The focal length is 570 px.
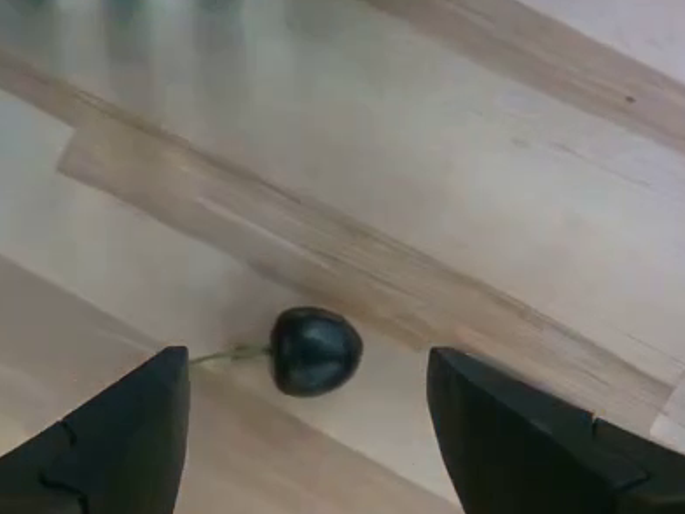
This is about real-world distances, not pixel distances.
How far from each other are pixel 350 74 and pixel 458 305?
71 millimetres

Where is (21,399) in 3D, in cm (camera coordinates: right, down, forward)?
(-9.6, 4.3, 15.9)

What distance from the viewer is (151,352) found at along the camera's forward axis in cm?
16.1

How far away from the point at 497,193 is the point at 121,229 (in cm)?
10.7

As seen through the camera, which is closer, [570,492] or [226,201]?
[570,492]

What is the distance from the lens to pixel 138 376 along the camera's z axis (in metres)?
0.084

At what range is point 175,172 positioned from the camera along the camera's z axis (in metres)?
0.161

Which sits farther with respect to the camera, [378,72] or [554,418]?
[378,72]

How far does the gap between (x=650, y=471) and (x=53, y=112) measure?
0.164m

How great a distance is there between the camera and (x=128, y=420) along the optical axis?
0.070m

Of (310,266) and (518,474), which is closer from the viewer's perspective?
(518,474)

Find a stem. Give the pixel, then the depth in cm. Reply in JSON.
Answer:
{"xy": [233, 355], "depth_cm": 16.2}

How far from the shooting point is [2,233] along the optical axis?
0.521 ft

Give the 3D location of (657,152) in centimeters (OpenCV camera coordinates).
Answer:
(8.4, -2.8, 16.6)

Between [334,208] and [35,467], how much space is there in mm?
116

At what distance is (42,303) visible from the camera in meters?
0.159

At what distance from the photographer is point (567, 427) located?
78mm

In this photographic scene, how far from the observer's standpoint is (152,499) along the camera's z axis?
76mm
